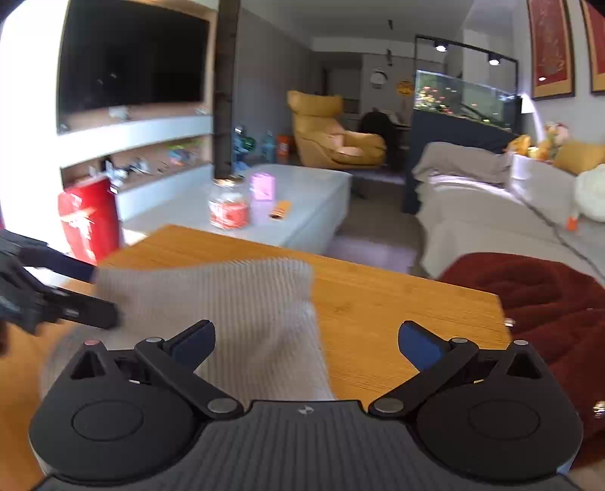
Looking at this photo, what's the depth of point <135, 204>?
6.2 feet
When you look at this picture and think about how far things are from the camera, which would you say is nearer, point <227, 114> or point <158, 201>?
point <158, 201>
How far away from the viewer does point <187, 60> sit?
6.4 feet
